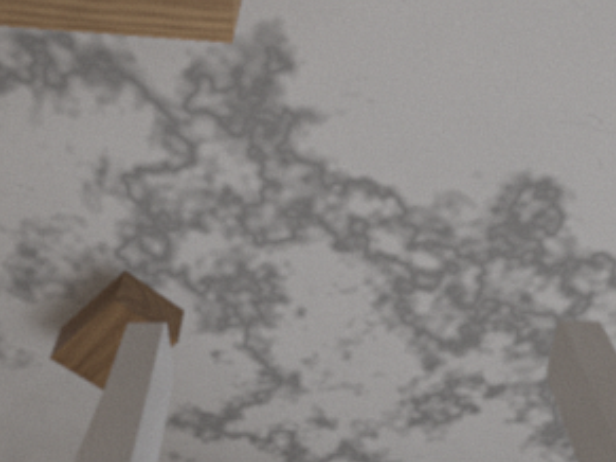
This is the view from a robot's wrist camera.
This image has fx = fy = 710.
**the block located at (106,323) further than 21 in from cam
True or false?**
false

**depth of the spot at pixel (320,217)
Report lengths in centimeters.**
~29.6 cm

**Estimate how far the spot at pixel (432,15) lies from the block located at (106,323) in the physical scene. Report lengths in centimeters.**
~18.2 cm

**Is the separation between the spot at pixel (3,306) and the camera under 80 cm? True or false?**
true

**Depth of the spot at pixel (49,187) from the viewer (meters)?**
~0.287 m

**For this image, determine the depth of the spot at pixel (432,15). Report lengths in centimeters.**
~24.4 cm

